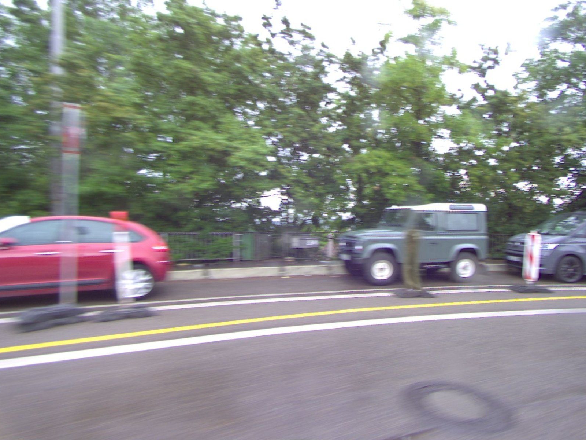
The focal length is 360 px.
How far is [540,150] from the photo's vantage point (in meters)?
13.5

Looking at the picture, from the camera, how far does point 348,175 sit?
13.0m

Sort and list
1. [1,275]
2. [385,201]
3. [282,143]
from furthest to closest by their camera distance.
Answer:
1. [385,201]
2. [282,143]
3. [1,275]

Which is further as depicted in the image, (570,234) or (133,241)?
(570,234)

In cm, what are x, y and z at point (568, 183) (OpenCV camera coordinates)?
(1202, -155, 1542)

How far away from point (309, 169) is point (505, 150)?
798 centimetres

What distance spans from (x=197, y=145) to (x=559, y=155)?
16.8m

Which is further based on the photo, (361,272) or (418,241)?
(361,272)

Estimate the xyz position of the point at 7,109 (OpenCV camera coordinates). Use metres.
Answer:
(-7.60, -2.83, 9.84)

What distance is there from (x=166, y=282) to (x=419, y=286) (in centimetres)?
564

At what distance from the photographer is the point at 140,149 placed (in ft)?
33.6

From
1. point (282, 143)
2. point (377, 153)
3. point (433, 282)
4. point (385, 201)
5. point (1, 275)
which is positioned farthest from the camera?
point (385, 201)

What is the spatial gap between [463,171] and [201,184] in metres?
10.3

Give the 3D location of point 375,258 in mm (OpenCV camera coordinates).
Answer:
(1985, 878, 8562)

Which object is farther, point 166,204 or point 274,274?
point 166,204

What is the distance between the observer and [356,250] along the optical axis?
874 centimetres

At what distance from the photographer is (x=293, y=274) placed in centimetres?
967

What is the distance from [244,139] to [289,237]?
4.68 meters

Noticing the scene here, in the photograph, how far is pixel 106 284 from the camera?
21.1ft

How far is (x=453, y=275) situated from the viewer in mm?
9157

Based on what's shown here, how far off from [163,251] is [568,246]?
1009 centimetres

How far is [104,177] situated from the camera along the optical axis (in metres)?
9.75

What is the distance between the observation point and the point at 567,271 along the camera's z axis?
369 inches
